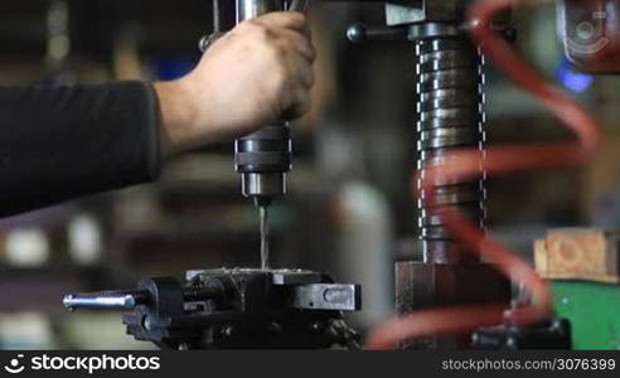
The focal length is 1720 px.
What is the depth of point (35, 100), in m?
1.53
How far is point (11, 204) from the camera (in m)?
1.55
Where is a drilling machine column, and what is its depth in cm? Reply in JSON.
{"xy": [450, 134], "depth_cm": 171.0}
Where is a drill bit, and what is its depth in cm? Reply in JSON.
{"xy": [265, 237], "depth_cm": 172.9}
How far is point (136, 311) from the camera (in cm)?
165.0
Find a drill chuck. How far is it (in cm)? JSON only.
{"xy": [265, 163], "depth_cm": 169.5}
